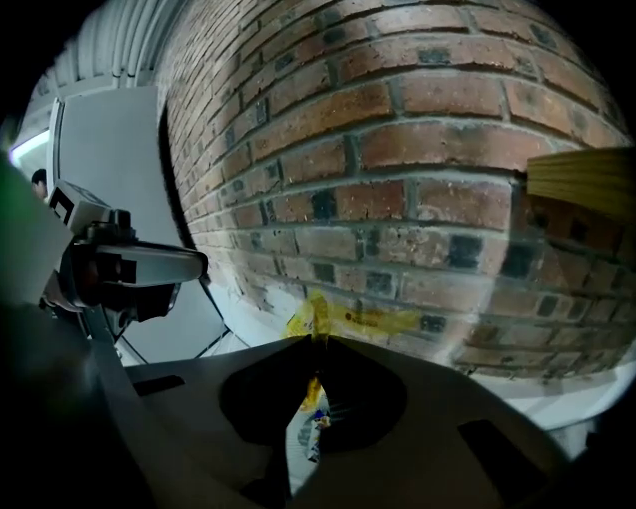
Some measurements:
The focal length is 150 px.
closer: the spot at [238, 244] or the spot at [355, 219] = the spot at [355, 219]
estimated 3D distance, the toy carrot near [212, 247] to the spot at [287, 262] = no toy carrot visible
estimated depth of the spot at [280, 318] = 444 millimeters
